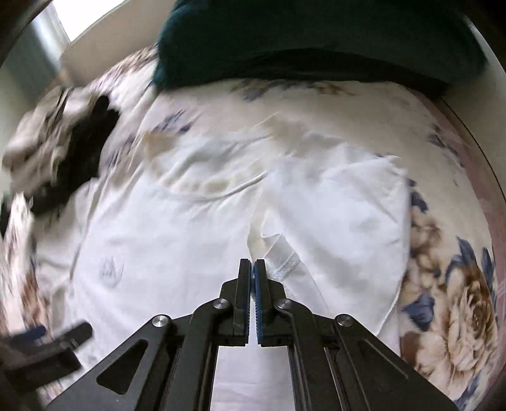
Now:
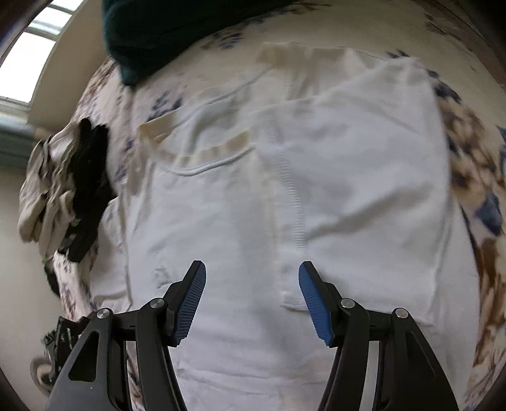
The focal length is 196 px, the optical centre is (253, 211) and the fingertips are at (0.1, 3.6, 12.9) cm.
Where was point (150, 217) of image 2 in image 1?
[120, 213]
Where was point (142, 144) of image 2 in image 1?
[141, 147]
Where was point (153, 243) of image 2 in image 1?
[112, 237]
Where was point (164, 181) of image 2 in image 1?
[145, 190]
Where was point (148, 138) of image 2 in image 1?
[148, 145]
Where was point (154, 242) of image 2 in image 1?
[114, 236]
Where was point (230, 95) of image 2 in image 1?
[229, 144]
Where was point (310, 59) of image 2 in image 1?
[305, 141]
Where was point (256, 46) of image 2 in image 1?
[271, 109]
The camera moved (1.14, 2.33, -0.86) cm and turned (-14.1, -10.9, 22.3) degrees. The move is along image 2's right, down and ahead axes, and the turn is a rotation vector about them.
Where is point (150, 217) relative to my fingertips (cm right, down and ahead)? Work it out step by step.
Match in image 1: (120, 213)
Lens distortion: too large to triangulate
Depth ≈ 22.5 cm
Right of the camera ≈ -13.1 cm
Down from the camera ≈ 0.7 cm
Offset = (right, down, depth) − fingertips = (-13.1, 0.7, 22.5) − (0.1, 3.6, 12.9) = (-13.2, -2.9, 9.6) cm
If I closed now, would that point be between the fingertips? no
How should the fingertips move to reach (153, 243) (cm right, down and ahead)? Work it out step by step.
Match in image 1: (112, 237)
Lens distortion: too large to triangulate
Depth ≈ 21.6 cm
Right of the camera ≈ -12.3 cm
Down from the camera ≈ 4.0 cm
Offset = (right, down, depth) − fingertips = (-12.3, 4.0, 21.6) − (0.1, 3.6, 12.9) = (-12.4, 0.4, 8.7) cm
If I closed now, would that point be between the fingertips? no
